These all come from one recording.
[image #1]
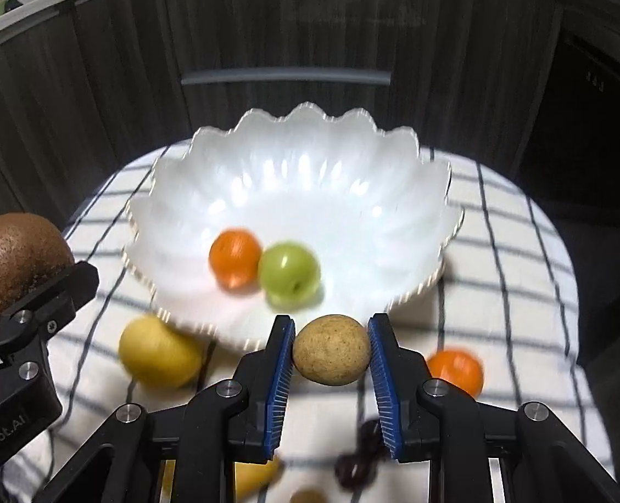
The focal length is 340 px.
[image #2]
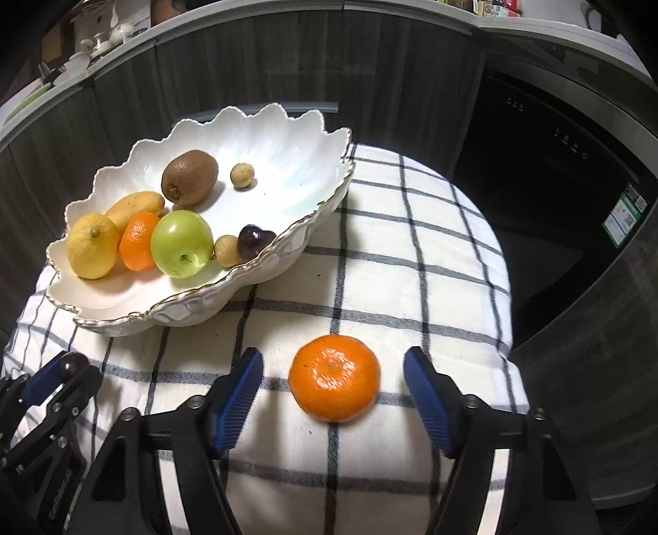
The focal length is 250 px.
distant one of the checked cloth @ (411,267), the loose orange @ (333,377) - the checked cloth
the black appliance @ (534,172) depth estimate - 448 mm
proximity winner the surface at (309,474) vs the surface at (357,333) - the surface at (309,474)
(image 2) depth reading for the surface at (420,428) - 123 mm
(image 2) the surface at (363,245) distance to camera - 202 mm
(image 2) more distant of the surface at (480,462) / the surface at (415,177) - the surface at (415,177)
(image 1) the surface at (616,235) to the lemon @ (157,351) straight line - 657 mm
